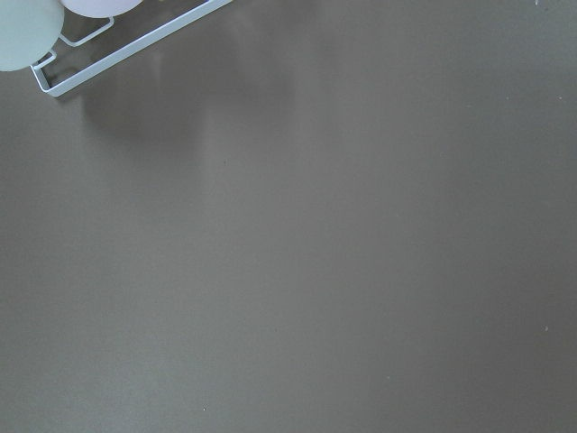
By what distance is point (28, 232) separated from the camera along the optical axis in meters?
0.380

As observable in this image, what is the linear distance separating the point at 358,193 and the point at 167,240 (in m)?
0.172

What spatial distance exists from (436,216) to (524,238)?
0.239ft

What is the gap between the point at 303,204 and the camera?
36.1cm

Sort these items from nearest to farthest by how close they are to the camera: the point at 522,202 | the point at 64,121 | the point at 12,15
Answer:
1. the point at 12,15
2. the point at 522,202
3. the point at 64,121

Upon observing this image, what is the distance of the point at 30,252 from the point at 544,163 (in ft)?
1.489

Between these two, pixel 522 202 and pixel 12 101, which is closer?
pixel 522 202

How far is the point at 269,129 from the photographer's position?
1.198 ft

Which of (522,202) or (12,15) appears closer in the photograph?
(12,15)

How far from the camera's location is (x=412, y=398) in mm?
350

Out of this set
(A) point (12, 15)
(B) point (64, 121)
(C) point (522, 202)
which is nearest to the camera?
(A) point (12, 15)

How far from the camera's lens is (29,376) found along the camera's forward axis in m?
0.376

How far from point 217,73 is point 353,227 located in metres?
0.180

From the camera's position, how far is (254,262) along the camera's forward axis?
1.191ft

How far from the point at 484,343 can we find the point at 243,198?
0.771 ft

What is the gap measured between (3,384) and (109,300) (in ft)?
0.417

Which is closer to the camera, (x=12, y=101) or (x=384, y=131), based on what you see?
(x=384, y=131)

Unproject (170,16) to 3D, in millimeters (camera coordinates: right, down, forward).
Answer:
(-104, -179, 370)

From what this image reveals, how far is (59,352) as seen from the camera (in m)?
0.375

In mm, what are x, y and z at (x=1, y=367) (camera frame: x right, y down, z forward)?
(-261, 135, 378)

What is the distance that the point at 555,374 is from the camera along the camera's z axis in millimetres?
341

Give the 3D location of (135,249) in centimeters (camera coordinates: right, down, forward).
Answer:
(-13.6, 2.7, 37.2)

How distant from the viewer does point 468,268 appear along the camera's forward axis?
34.9 cm
